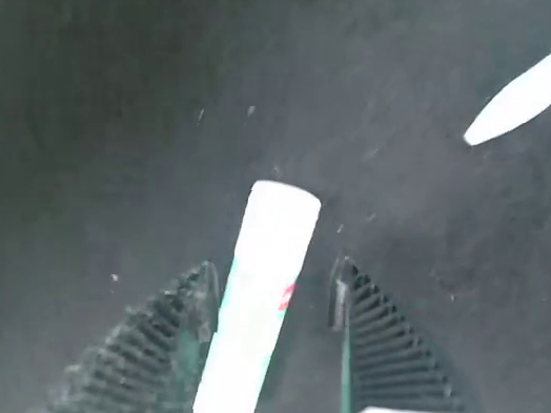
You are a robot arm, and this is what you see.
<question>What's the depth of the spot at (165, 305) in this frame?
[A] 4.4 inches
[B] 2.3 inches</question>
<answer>A</answer>
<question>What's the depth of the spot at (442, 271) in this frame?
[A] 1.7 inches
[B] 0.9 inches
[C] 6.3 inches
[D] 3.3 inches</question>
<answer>C</answer>
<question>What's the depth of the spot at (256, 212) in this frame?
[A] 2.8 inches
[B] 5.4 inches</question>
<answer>B</answer>
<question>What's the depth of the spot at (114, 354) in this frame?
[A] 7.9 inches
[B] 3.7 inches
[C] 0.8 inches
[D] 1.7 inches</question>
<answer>B</answer>
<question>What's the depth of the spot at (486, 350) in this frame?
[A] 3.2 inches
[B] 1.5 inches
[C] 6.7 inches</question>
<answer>C</answer>
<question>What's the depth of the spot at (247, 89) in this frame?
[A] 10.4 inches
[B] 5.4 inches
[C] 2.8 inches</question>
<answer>B</answer>
